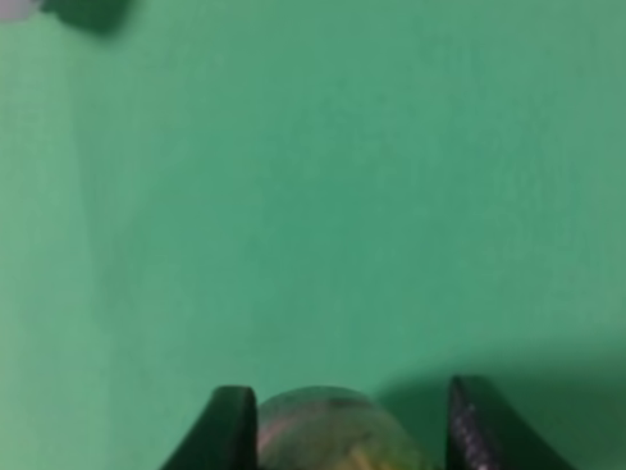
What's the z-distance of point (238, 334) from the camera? Its depth is about 0.246 m.
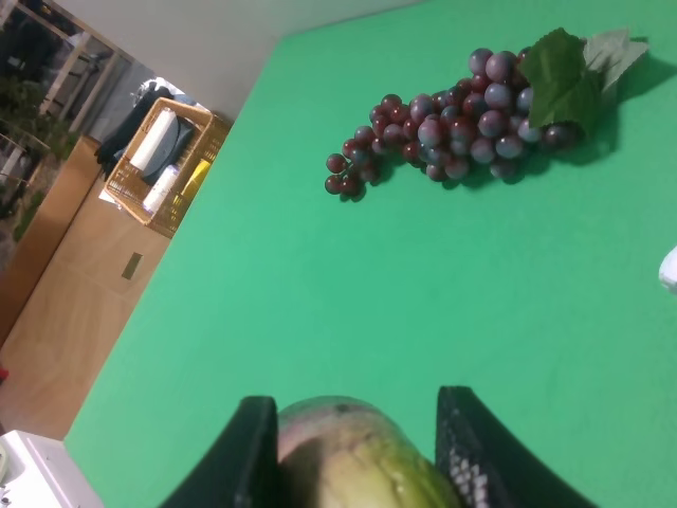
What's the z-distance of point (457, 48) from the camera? Its depth is about 0.580 m.
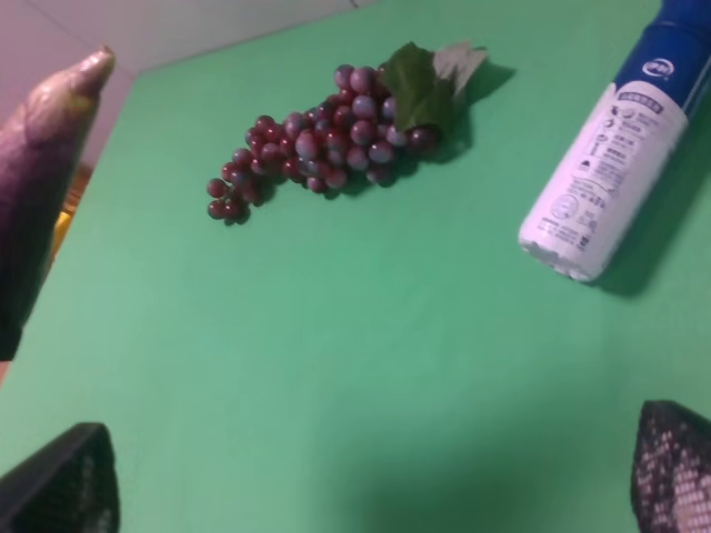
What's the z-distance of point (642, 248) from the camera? Its depth is about 0.371 m.
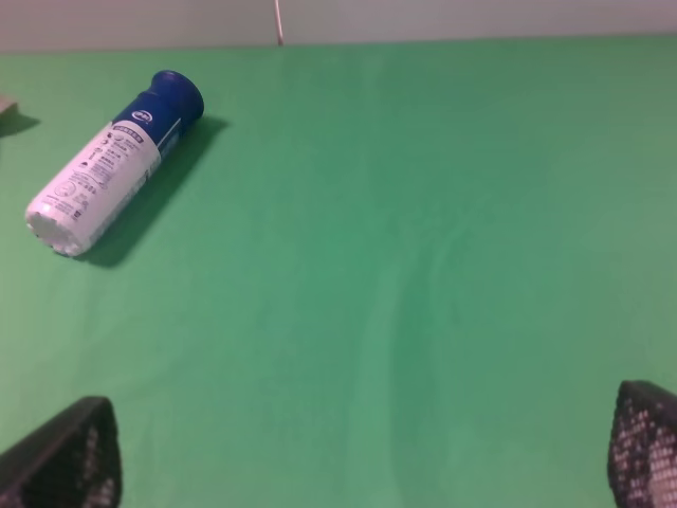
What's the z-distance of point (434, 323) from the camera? Its depth is about 0.415 m.
